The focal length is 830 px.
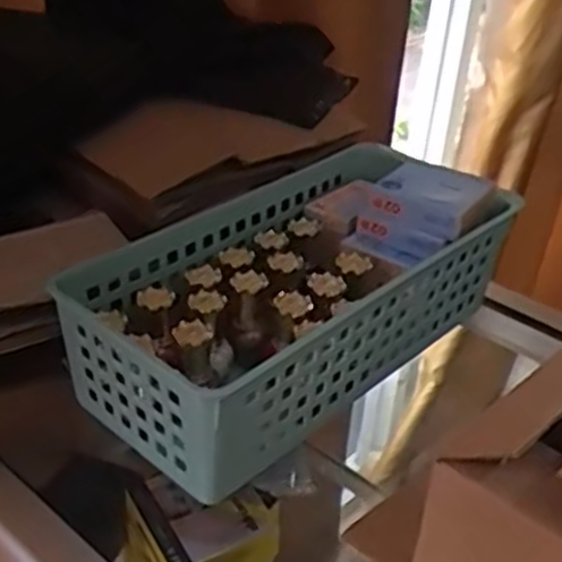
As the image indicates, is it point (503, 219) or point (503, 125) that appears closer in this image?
point (503, 219)

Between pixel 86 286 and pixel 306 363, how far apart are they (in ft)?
0.442

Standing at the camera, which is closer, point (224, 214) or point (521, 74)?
point (224, 214)

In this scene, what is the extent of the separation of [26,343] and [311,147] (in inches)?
10.01

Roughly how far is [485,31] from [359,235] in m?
0.782

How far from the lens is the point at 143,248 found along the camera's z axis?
49.3 centimetres

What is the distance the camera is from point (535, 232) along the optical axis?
4.589ft

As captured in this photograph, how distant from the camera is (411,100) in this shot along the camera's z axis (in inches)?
54.80

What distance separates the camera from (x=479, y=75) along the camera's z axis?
1.258 metres

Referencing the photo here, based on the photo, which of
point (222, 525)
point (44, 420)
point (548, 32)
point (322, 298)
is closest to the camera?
point (322, 298)

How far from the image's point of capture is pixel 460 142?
1286mm

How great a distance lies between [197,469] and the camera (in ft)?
1.383

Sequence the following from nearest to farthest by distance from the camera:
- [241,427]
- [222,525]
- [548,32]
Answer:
1. [241,427]
2. [222,525]
3. [548,32]

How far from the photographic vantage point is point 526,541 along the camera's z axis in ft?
1.113

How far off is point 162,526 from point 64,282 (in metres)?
0.240

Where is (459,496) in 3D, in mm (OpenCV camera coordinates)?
(74, 90, 354)

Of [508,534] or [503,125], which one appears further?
[503,125]

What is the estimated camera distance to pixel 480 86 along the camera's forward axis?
1254 millimetres

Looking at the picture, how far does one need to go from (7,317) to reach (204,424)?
0.148 metres

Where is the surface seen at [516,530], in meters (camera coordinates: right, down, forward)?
(0.094, 0.100, 0.341)

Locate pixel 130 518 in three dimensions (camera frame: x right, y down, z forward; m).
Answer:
(-0.113, 0.179, 0.624)

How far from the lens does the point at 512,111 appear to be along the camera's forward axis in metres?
1.202

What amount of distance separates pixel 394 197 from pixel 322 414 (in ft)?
0.488
